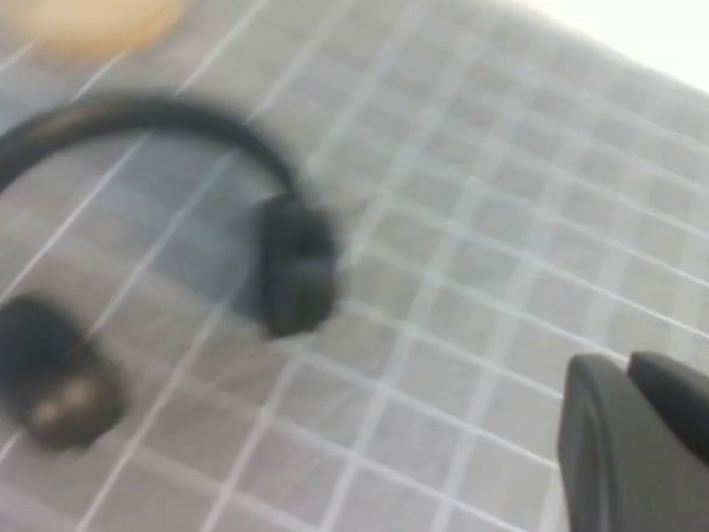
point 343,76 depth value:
488mm
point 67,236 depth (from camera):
377mm
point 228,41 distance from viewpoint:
485mm
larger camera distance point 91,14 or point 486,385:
point 91,14
